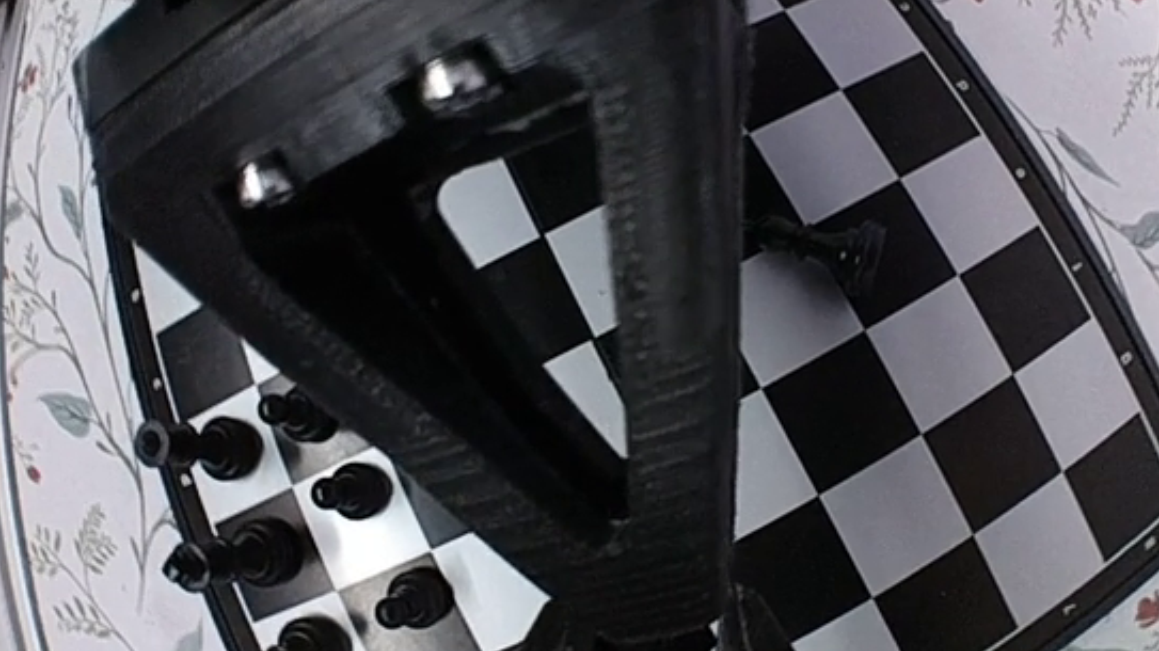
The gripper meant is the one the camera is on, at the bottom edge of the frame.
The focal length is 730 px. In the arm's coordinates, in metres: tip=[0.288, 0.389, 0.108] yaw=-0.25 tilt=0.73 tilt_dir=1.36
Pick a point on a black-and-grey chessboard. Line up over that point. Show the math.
Black-and-grey chessboard: at (967, 470)
Where the gripper would land: (651, 623)
Offset right in the picture ≈ 0.080 m
Offset up in the picture ≈ 0.016 m
Picture right, in the arm's axes = (cos(yaw), sin(yaw)) = (cos(-0.25), sin(-0.25)) = (0.969, -0.247)
Picture up, in the arm's axes = (-sin(yaw), cos(yaw)) = (0.247, 0.969)
Move = offset right × picture right + offset up × picture up = 0.080 × (0.969, -0.247) + 0.016 × (0.247, 0.969) = (0.081, -0.004) m
New position = tip + move = (0.288, 0.389) + (0.081, -0.004) = (0.369, 0.385) m
Distance to move = √(0.081² + (-0.004)²) = 0.081 m
Lined up before the move (within 0.02 m)? 0.081 ≥ 0.02, so no
